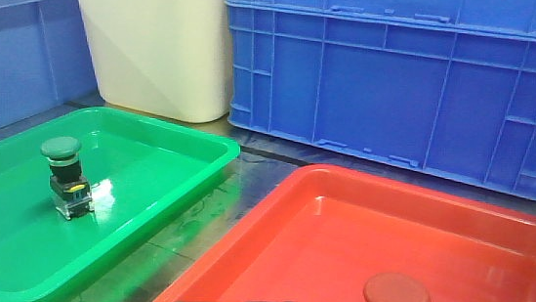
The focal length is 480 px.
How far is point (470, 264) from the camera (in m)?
0.427
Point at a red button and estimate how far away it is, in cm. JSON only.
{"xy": [401, 299], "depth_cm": 28.6}
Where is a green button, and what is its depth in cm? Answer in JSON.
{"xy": [62, 147], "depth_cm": 45.9}
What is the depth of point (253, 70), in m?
0.623
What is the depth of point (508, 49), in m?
0.461
